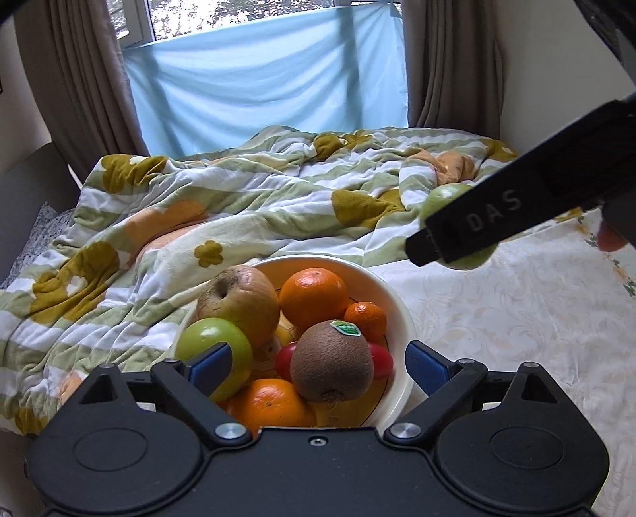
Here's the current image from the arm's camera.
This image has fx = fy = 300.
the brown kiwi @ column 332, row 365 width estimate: 5 centimetres.
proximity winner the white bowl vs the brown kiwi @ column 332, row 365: The brown kiwi.
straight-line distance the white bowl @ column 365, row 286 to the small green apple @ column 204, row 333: 14 centimetres.
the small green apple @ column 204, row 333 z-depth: 17 centimetres.
